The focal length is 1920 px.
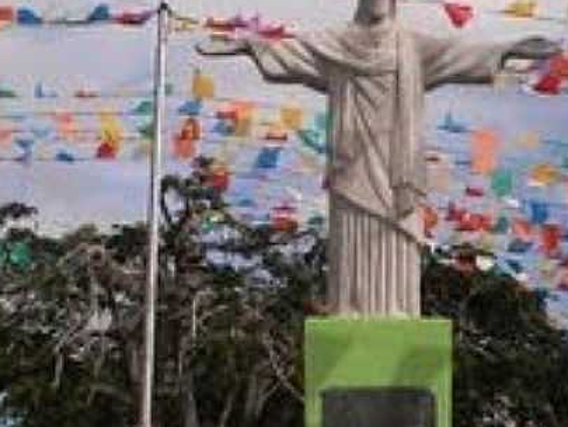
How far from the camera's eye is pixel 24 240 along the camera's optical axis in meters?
32.4

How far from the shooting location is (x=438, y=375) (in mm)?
13963

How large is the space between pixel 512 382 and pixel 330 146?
18446mm

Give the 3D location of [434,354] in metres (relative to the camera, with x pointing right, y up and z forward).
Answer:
(1.09, -1.02, 13.95)

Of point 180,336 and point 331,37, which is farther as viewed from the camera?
point 180,336

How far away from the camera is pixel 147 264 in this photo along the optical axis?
25541 mm

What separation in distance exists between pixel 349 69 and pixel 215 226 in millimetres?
16721

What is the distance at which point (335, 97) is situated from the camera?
15.2 meters

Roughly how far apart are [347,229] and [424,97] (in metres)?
1.32

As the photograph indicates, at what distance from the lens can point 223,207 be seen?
31.1 metres

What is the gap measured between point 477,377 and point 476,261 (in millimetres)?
1986

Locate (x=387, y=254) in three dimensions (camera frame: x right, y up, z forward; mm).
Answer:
(794, -317, 14700)

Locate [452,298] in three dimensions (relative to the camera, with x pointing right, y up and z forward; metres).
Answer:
(2.92, -1.47, 33.29)

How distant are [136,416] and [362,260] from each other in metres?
15.5

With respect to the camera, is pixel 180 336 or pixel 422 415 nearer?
pixel 422 415

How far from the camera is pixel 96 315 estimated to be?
30674 millimetres

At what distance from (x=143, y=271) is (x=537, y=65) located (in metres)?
14.2

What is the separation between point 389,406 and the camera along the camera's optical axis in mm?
13981

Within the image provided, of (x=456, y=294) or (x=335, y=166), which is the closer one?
(x=335, y=166)

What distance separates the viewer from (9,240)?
106ft

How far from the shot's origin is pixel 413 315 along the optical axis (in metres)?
14.6
